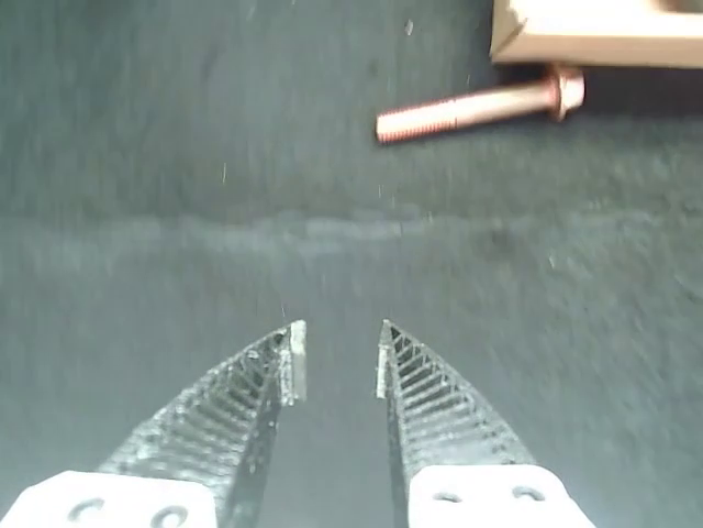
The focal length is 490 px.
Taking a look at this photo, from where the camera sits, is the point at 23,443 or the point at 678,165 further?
the point at 23,443

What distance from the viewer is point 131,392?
0.214m

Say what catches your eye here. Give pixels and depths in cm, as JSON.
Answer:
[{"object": "loose copper-coloured bolt", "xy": [472, 105], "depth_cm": 18.1}, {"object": "open brown cardboard box", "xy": [593, 33], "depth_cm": 15.1}]

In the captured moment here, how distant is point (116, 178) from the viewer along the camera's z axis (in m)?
0.201

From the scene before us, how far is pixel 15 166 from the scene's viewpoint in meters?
0.203

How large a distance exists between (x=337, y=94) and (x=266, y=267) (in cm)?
7.4

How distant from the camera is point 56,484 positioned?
0.243ft

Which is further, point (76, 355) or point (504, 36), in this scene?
point (76, 355)

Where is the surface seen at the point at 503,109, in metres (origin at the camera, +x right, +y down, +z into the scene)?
(0.055, -0.056, 0.181)

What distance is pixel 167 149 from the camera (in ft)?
0.650

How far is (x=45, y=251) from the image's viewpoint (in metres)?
0.207

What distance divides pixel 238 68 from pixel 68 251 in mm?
103

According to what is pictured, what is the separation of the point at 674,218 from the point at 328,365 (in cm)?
14.7

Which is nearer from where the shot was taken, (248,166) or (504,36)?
(504,36)

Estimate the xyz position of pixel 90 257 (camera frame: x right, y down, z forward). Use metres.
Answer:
(-0.108, -0.003, 0.207)

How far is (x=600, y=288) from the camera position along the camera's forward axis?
0.196 meters

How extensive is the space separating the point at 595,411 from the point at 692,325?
0.051 metres

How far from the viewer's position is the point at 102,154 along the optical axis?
0.656ft
